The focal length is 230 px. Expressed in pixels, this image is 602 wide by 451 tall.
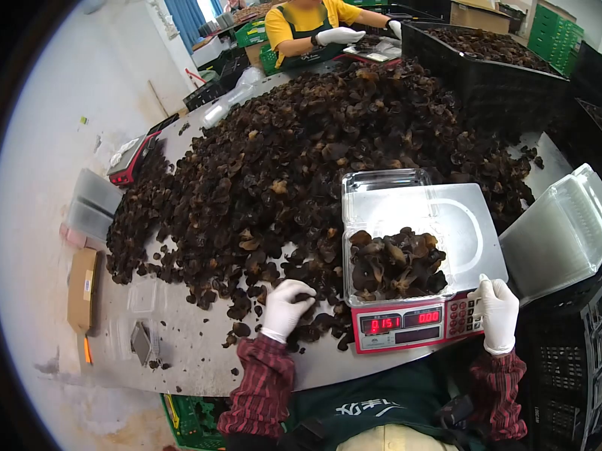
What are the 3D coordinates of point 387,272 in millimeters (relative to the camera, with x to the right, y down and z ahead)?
(134, 73, 337)

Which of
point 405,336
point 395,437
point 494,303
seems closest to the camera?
point 395,437

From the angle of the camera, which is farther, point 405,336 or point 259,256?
point 259,256

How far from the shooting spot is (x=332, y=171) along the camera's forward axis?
54.1cm

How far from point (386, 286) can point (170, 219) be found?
0.710 meters

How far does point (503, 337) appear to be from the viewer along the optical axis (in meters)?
0.194

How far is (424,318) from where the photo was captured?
0.343 metres

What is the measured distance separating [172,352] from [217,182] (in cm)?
49.2

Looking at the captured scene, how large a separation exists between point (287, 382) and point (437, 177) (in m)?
0.539

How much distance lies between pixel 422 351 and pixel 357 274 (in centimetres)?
23.4

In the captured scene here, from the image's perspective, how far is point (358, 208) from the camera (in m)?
0.419

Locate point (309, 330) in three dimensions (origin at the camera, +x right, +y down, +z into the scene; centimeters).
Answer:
(1.1, 21.3, 43.7)

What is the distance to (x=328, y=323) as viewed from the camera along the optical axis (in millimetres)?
433

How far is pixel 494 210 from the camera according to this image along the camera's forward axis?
41.5 cm

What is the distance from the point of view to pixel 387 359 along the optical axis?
1.248ft

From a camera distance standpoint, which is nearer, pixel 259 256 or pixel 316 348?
pixel 316 348

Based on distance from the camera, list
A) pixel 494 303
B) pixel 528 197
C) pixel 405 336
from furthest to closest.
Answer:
1. pixel 528 197
2. pixel 405 336
3. pixel 494 303

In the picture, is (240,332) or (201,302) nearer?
(240,332)

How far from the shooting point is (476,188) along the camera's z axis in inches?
14.76

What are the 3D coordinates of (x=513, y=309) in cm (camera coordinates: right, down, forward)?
(28.9, 11.7, 20.1)

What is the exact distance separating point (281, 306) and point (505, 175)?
2.107 feet

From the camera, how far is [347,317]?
0.426m

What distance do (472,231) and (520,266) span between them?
172 millimetres
